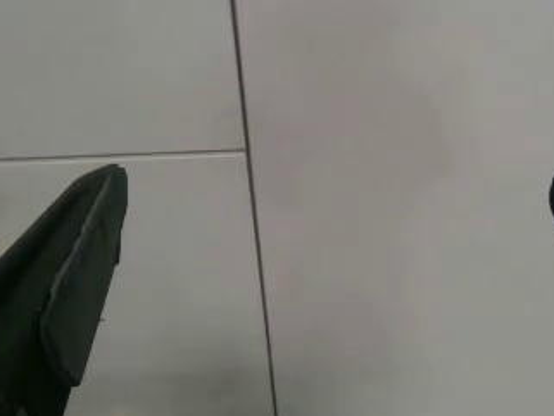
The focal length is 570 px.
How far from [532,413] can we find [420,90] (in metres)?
0.447

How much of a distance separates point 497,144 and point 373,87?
8.9 cm

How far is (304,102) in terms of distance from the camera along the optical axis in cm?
30.4

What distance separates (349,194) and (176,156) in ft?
0.355

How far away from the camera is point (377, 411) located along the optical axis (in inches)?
22.95

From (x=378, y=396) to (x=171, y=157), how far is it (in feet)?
1.175

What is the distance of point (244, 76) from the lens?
11.43 inches

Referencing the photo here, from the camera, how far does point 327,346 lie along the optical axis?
48.9 centimetres

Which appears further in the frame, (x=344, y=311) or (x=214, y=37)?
(x=344, y=311)

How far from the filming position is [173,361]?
498 mm

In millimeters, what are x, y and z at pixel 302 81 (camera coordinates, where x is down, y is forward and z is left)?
(-66, 293, -14)

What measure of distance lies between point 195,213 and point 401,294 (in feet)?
0.578

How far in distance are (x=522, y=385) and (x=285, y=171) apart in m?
0.373

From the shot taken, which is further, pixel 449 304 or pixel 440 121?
pixel 449 304

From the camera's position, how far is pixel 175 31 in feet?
0.889

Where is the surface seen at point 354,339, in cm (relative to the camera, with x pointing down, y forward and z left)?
(11.1, 48.4, -6.7)

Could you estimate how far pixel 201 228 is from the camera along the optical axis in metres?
0.374

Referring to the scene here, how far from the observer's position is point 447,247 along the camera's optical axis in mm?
397

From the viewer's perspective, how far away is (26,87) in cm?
29.1

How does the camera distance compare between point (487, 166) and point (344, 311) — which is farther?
point (344, 311)

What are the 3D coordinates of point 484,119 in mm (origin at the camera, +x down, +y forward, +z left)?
(-50, 315, -117)
